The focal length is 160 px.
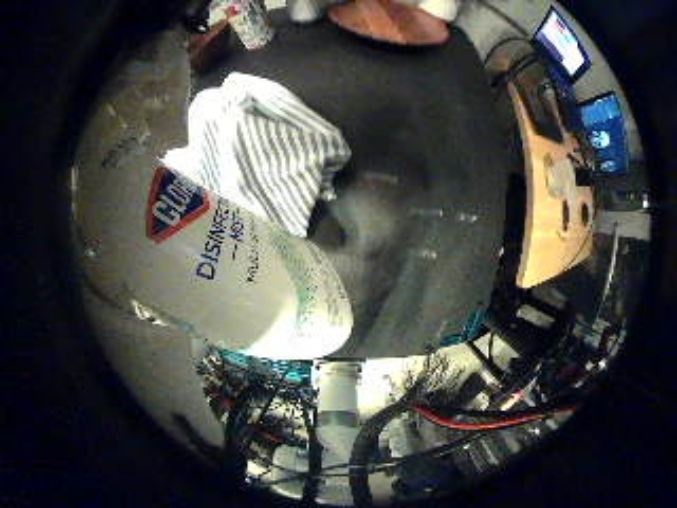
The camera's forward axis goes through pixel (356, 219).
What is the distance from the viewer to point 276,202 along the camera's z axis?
0.590ft

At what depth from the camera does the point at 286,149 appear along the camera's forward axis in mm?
154

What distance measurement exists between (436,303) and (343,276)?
16.8 centimetres

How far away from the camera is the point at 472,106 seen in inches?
9.18

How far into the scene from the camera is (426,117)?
228mm

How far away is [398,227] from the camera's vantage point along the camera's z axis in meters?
0.228

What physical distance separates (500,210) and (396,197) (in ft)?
0.693

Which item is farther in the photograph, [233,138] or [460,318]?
[460,318]

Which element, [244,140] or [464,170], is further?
[464,170]

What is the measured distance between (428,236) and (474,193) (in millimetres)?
114

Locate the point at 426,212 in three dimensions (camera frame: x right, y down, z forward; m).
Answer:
(0.099, -0.002, 0.229)

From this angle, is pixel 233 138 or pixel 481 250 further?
pixel 481 250

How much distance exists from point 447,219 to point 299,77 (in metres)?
0.351

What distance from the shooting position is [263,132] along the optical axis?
0.140m

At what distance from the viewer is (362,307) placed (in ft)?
0.745

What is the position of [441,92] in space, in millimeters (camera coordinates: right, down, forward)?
(151, -227, 229)

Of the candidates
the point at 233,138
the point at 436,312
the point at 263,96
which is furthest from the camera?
the point at 436,312

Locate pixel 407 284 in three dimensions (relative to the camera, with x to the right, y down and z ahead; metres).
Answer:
(0.073, 0.110, 0.230)

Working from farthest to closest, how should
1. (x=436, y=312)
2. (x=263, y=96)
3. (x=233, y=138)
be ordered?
(x=436, y=312), (x=263, y=96), (x=233, y=138)

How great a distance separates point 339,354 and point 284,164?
320 mm

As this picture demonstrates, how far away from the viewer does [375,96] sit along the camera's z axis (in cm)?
22.3

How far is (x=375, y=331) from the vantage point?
0.229 m

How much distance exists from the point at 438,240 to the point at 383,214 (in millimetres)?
97
